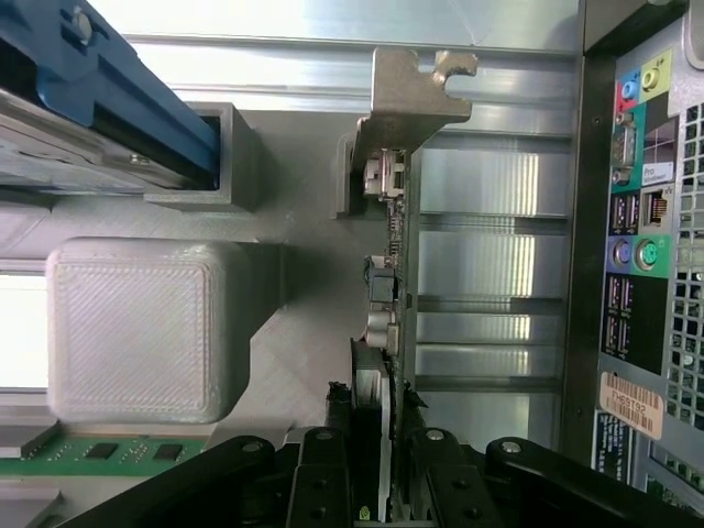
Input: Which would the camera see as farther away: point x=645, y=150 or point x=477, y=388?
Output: Point x=477, y=388.
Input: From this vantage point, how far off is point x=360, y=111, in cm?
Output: 20.7 cm.
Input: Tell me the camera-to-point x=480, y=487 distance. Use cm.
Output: 8.2 cm.
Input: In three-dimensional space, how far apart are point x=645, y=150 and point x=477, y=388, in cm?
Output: 12.9 cm.
